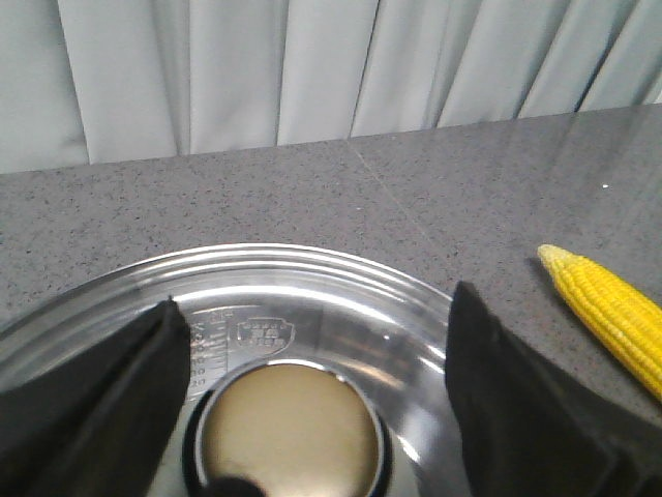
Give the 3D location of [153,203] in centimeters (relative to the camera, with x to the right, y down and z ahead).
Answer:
(-16.2, -2.0, 46.2)

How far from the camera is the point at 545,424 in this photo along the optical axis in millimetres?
77

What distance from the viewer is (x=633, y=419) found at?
2.80 inches

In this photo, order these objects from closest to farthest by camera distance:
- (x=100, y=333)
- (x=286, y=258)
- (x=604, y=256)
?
(x=100, y=333) → (x=286, y=258) → (x=604, y=256)

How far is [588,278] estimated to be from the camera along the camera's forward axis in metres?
0.406

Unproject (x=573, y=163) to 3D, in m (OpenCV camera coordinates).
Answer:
(0.302, -0.078, 0.638)

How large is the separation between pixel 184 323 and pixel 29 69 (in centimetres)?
40.3

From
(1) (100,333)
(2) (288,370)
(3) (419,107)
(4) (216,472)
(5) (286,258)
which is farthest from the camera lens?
(3) (419,107)

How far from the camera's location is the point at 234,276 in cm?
22.7

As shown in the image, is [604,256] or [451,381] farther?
[604,256]

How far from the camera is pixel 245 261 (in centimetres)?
22.8

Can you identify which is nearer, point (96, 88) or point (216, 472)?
point (216, 472)

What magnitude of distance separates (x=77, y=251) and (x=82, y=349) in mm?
238

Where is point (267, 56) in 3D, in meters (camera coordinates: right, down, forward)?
(-0.064, -0.168, 0.506)

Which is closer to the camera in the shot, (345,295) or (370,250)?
(345,295)

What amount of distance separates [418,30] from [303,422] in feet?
1.676

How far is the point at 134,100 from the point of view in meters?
0.466

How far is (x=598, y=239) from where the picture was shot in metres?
0.520

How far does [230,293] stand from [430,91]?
464 mm

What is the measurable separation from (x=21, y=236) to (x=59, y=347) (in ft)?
0.873

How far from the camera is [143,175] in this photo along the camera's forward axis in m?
0.491

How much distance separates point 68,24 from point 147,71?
0.235ft

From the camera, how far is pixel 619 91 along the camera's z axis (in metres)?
0.767
